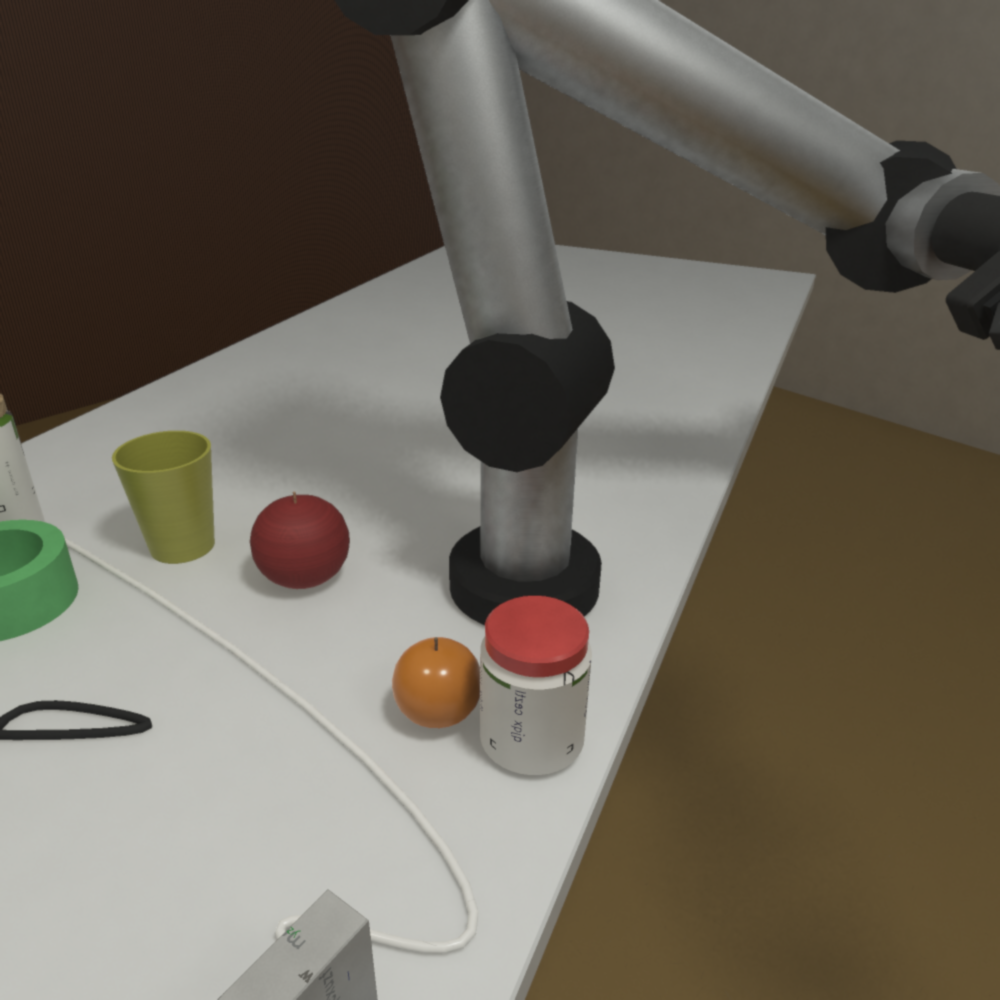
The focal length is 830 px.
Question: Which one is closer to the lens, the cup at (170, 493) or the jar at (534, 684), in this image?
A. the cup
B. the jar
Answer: B.

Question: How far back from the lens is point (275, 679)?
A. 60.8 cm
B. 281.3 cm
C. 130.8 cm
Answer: A.

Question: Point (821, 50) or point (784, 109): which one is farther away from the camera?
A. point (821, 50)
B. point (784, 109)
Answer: A.

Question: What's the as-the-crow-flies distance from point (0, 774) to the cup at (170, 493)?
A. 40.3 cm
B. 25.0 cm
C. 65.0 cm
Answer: B.

